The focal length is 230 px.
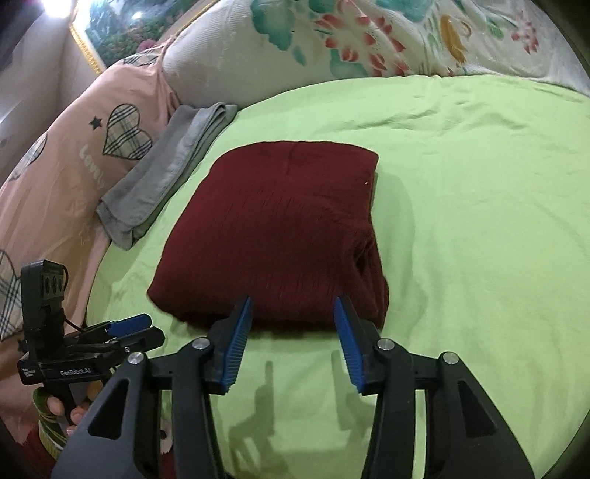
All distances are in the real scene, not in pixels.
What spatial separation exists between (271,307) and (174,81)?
2.644 feet

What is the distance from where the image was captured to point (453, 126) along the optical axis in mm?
252

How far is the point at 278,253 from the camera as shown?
0.178 meters

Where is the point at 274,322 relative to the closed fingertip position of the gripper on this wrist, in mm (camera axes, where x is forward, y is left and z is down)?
(67, 17, 35)

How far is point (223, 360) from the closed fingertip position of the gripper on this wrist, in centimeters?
6.3

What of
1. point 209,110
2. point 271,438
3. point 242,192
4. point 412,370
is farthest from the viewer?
point 209,110

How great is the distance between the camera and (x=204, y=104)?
0.605 m

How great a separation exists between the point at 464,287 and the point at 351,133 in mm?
292

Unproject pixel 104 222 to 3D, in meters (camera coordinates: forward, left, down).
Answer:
(0.480, 0.530, -0.060)

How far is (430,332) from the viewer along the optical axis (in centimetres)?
13.9

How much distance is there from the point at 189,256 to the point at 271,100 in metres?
0.505

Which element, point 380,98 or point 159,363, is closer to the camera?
point 159,363

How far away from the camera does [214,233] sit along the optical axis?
0.199 meters

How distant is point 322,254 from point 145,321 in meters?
0.224

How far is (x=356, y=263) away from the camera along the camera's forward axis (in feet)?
0.494

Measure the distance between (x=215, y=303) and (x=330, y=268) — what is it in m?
0.099

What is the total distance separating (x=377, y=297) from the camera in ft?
0.499

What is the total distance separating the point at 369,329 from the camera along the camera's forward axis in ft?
0.292

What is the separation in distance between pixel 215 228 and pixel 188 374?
15.6 cm

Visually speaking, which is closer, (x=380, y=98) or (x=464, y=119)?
(x=464, y=119)

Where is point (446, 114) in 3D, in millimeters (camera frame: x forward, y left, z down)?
(262, -250, -210)

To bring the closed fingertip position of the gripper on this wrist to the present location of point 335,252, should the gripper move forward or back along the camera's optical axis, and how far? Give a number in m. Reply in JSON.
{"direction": "forward", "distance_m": 0.029}

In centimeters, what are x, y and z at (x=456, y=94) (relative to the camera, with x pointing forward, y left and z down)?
(26.3, -29.8, -27.2)

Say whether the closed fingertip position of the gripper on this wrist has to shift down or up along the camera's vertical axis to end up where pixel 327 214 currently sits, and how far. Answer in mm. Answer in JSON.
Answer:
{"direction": "up", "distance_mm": 59}

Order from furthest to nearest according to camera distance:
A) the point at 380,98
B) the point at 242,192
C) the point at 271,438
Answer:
the point at 380,98, the point at 242,192, the point at 271,438

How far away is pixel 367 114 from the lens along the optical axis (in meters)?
0.337
